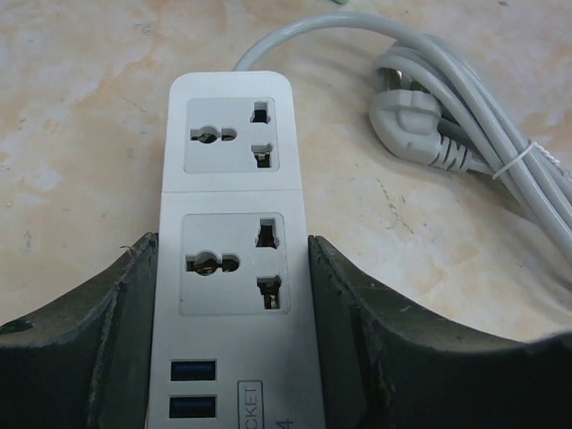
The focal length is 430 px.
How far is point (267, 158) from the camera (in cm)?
15.5
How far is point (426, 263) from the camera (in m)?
0.201
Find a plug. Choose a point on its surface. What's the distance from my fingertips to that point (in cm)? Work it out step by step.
Where the fingertips would meet: at (236, 246), depth ≈ 14.9 cm
Plug: at (404, 109), depth ≈ 20.8 cm
Ahead = object depth − fingertip depth = 20.8 − 14.9 = 5.9 cm
Right of the fingertips ≈ 8.1 cm
Down from the fingertips ≈ -5.8 cm
Distance = √(ahead² + right² + down²) = √(5.9² + 8.1² + (-5.8)²) = 11.6 cm
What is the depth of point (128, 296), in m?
0.098
